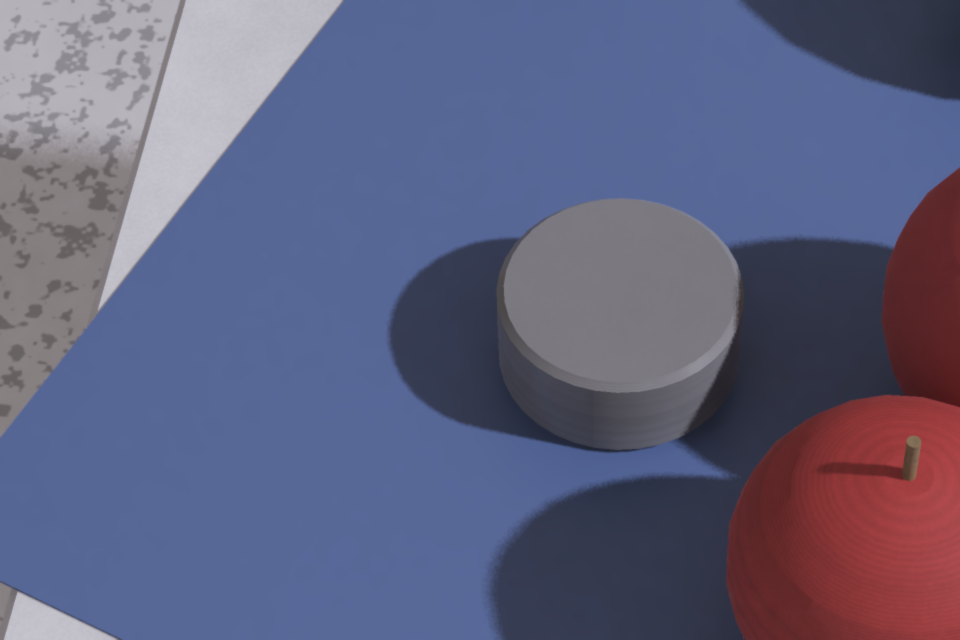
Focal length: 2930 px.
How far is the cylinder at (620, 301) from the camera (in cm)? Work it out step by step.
Real size: about 5.2 cm
Edges: (620, 198), (620, 449)
Size in pixels = 449 - 198 = 251 px
Depth = focal length * real size / size in pixels = 2930 * 5.2 / 251 = 60.7 cm
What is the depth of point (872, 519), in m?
0.510
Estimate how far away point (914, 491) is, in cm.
51.2
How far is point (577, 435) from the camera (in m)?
0.585
